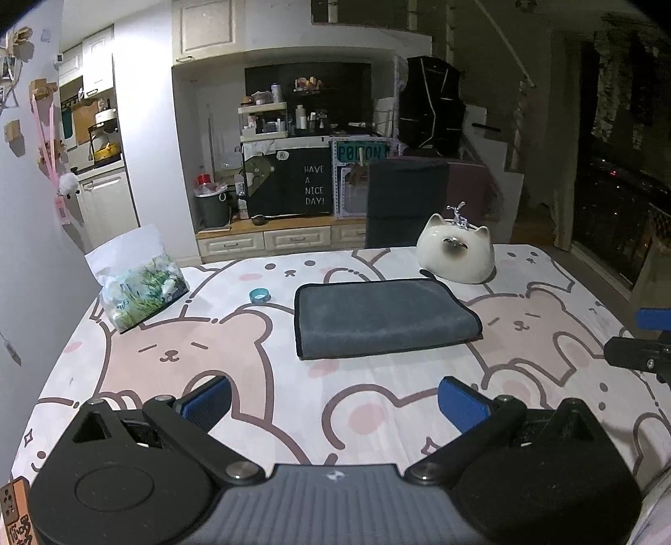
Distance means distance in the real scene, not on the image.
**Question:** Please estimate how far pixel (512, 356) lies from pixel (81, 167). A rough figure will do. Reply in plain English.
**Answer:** The Euclidean distance from pixel (512, 356) to pixel (81, 167) measures 3.1m.

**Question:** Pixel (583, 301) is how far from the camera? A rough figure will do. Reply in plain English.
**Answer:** Pixel (583, 301) lies at roughly 0.6m from the camera.

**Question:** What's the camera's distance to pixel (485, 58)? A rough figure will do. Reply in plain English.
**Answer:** In camera coordinates, pixel (485, 58) has a depth of 1.5m.

